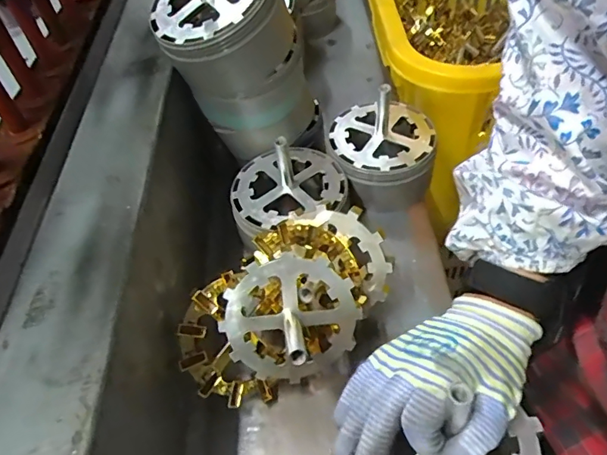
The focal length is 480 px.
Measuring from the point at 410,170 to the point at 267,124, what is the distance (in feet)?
0.578

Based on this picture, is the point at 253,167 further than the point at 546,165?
Yes

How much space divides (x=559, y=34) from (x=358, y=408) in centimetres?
27.9

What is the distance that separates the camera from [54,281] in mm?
356

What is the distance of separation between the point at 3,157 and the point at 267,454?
1.157ft

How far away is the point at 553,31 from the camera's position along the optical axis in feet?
0.998

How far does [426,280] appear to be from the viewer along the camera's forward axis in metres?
0.528

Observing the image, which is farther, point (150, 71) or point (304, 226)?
point (150, 71)

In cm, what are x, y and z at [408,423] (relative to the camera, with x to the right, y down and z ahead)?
(6.6, 12.3, 29.8)

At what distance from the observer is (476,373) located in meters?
0.307

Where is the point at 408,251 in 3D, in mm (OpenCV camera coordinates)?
(124, 28, 559)

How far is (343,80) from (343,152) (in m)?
0.262

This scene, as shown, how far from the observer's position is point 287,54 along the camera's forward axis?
50.3 centimetres

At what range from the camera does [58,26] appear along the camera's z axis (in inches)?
21.52

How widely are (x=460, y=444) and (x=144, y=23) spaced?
0.567 meters

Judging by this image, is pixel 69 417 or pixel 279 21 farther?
pixel 279 21

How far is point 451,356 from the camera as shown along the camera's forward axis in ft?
1.014

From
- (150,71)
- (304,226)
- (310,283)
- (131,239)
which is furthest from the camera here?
(150,71)

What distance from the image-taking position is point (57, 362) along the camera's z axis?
31.3 cm

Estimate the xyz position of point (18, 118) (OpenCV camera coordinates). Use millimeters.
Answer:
(-269, -103, 450)

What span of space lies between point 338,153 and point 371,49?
33.2cm

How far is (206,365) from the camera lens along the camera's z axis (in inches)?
17.15

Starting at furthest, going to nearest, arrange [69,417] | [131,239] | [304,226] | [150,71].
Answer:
[150,71]
[304,226]
[131,239]
[69,417]
